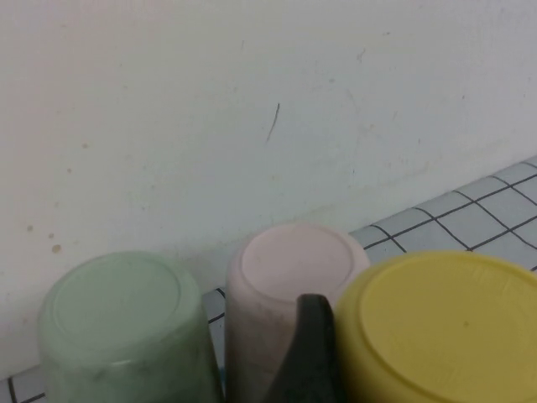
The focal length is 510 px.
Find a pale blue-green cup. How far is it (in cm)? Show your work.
Position in the image: (127, 328)
Edge pixels: (39, 327), (208, 327)
Size in pixels = 208 - 39 = 169 px
Real size ≈ 5.4 cm
Depth = focal length * real size / size in pixels = 510 * 5.4 / 169 = 16.3 cm
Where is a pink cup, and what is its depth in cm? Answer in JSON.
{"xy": [285, 294], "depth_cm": 18.0}
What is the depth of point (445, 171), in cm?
45.1
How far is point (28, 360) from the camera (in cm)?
33.0
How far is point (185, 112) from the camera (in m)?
0.285
